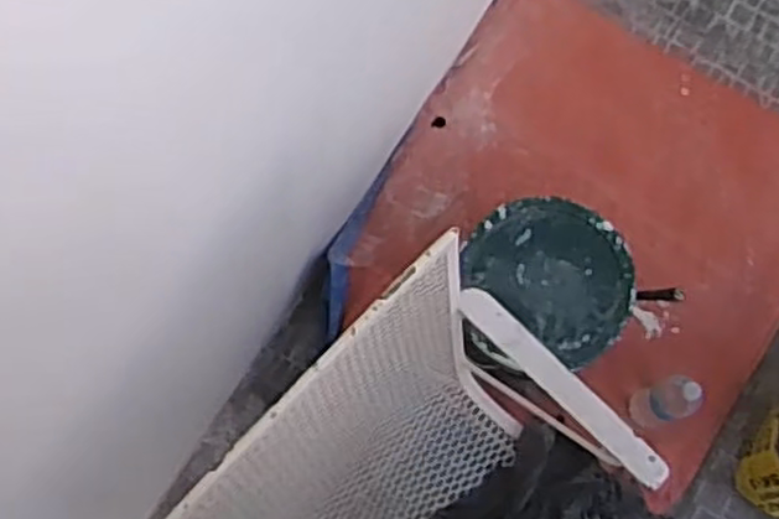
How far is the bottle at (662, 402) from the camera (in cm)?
167.3
